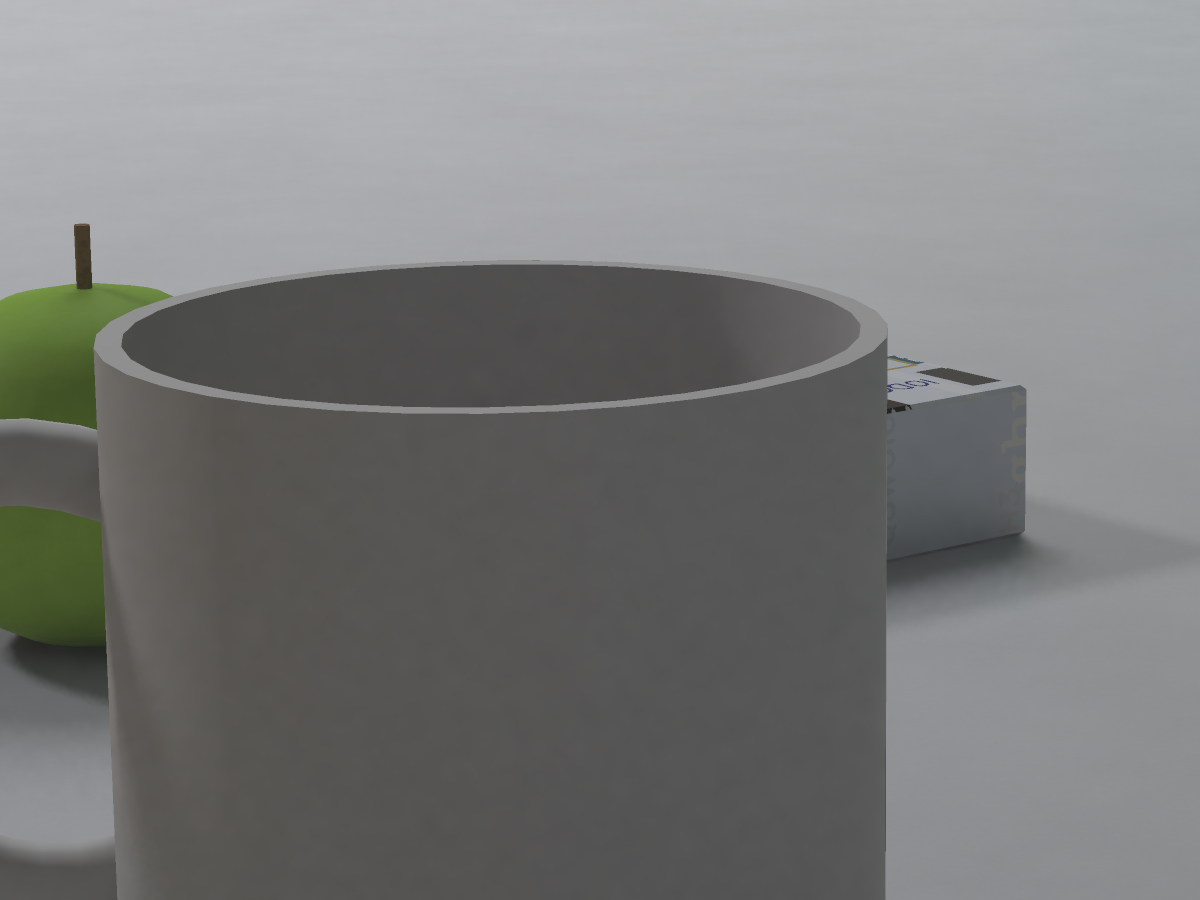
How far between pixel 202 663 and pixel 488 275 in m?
0.08

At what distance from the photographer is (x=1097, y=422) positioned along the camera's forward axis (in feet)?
2.54

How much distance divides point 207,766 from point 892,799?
0.502ft

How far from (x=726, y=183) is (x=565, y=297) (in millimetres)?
607

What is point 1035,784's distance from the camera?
54.5cm

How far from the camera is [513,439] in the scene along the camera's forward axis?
15.40 inches

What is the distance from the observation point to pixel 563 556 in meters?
0.39

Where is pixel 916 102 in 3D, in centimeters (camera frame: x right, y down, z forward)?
(10.1, -11.0, 123.2)

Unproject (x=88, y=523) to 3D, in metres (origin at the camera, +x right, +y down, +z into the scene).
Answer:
(-0.078, 0.011, 0.592)

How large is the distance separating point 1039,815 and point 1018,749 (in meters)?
0.03

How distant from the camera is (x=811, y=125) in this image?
1185mm

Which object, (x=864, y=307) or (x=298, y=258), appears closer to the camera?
(x=864, y=307)

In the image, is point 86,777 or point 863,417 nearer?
point 863,417

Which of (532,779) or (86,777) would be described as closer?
(532,779)

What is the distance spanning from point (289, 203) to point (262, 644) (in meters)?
0.66

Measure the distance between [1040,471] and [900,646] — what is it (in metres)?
0.12

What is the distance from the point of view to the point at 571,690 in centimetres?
39.8

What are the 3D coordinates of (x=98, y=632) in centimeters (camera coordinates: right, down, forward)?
(-7.8, 2.9, 60.7)

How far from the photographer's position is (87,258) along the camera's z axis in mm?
613

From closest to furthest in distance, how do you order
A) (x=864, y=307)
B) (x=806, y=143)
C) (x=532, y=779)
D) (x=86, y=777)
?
(x=532, y=779), (x=864, y=307), (x=86, y=777), (x=806, y=143)

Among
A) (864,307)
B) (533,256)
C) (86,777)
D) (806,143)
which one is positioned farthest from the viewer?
(806,143)

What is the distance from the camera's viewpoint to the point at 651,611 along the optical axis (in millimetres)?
399

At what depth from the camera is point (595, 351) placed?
0.47 metres
